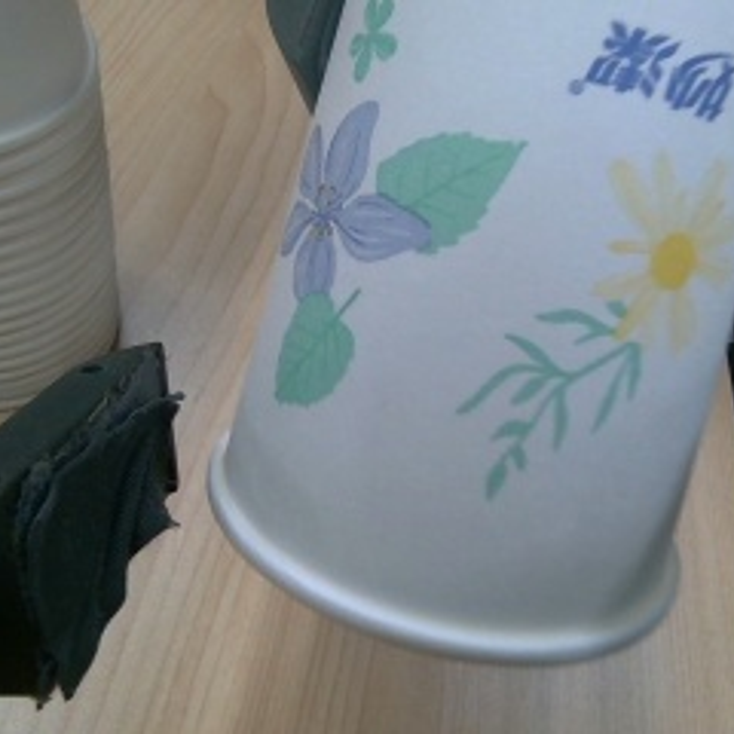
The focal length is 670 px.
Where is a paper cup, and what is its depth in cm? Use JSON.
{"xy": [451, 466], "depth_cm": 7.2}
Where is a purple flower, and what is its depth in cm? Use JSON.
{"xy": [377, 227], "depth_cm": 7.2}
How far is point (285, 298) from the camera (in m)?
0.080
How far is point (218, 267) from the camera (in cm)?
24.5
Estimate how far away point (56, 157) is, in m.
0.142
